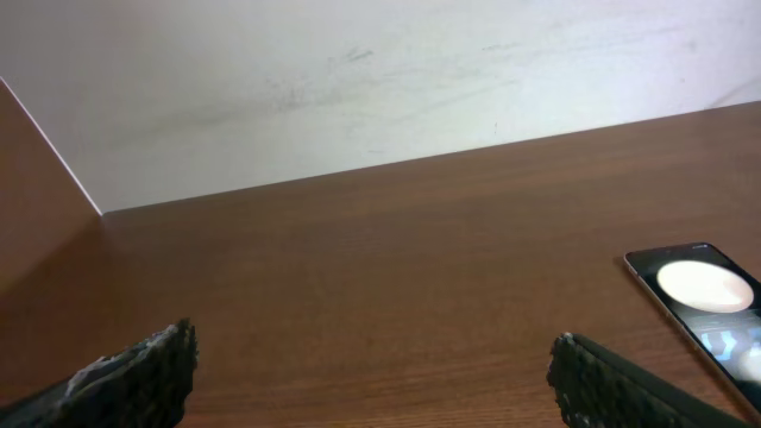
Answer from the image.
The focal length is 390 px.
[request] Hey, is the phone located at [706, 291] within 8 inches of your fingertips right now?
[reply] no
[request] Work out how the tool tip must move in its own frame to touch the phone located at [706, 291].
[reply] 9.7 inches right, then 4.3 inches down, then 6.5 inches forward
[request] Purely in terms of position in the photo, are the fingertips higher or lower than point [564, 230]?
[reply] lower
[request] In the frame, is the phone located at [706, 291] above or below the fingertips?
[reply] above
